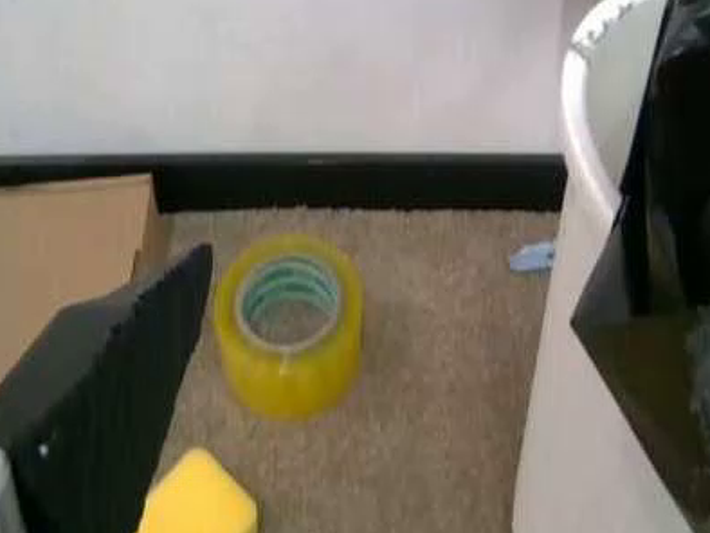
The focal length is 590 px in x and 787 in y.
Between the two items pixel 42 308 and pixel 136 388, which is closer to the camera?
pixel 136 388

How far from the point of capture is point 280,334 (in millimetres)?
512

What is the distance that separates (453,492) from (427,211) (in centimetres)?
23.8

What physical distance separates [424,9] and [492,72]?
80 mm

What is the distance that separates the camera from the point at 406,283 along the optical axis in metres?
0.553

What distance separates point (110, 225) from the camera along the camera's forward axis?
1.671 feet

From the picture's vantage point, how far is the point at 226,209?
603mm

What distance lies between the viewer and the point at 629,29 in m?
0.284

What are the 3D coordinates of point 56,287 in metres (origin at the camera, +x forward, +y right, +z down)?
(0.471, -0.232, 0.012)

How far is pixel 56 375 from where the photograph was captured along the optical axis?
8.5 centimetres

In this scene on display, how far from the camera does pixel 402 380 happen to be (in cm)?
49.4

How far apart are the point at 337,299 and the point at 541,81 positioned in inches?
9.67

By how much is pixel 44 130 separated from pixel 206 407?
0.869 ft

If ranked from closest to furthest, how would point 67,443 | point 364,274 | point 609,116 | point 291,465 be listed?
point 67,443
point 609,116
point 291,465
point 364,274

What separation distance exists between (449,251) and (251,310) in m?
0.200

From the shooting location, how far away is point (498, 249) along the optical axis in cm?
58.0

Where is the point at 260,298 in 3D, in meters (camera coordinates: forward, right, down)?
(0.514, -0.080, 0.021)

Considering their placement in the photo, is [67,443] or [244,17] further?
[244,17]

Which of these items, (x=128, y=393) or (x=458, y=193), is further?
(x=458, y=193)

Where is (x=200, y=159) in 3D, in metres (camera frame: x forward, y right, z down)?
(0.579, -0.148, -0.078)

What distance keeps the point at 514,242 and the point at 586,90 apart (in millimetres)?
337

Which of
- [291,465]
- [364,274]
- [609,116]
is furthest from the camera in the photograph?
[364,274]

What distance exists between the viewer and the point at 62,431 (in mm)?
79
